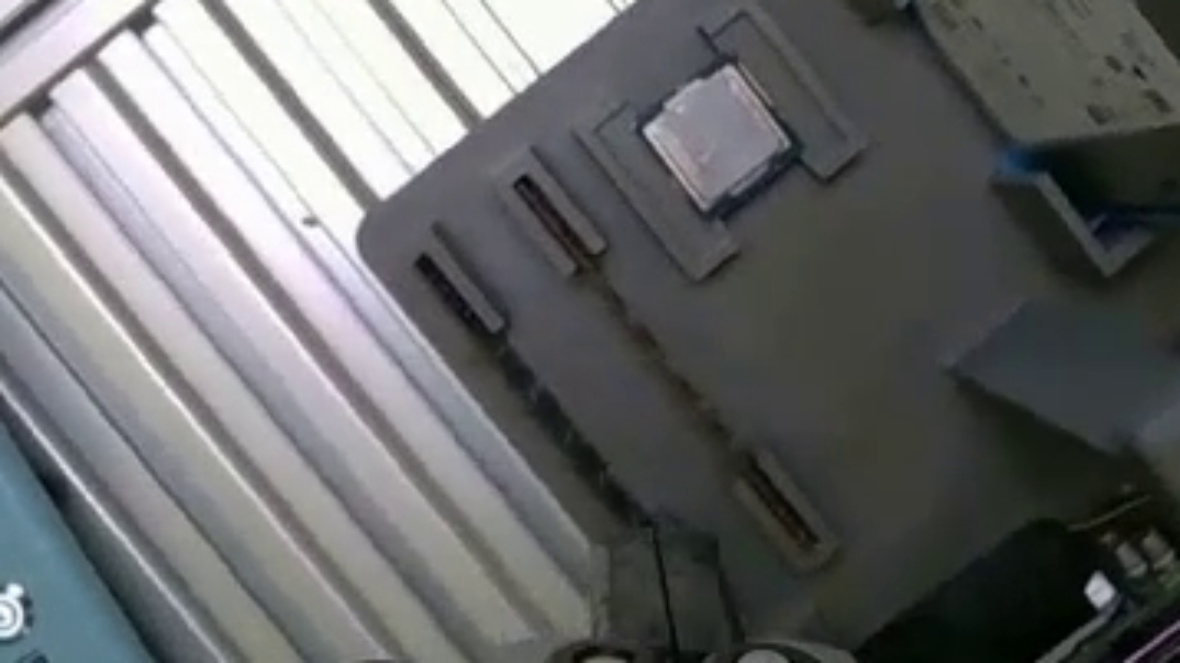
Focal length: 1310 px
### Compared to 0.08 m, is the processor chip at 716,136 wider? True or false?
false

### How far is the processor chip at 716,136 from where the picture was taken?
Estimated at 14.8 in.

